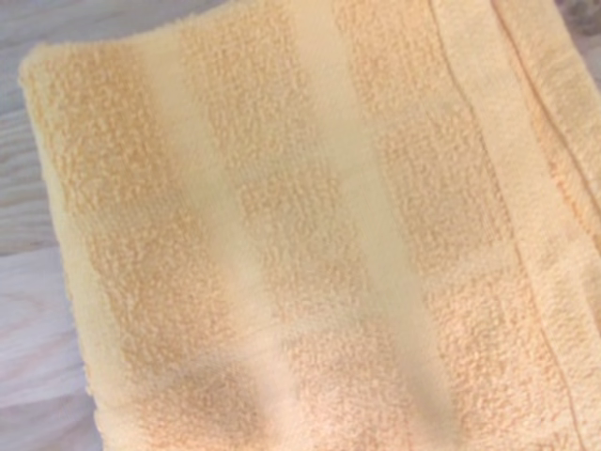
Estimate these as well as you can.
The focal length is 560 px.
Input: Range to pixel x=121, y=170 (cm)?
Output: 16.8 cm
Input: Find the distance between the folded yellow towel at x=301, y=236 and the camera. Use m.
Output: 0.175 m
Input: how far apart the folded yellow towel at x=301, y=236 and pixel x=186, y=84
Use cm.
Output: 6.0 cm
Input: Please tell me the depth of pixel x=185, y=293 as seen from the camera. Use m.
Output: 0.171 m
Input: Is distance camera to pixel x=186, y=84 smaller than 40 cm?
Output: yep
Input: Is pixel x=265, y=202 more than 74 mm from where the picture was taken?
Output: yep
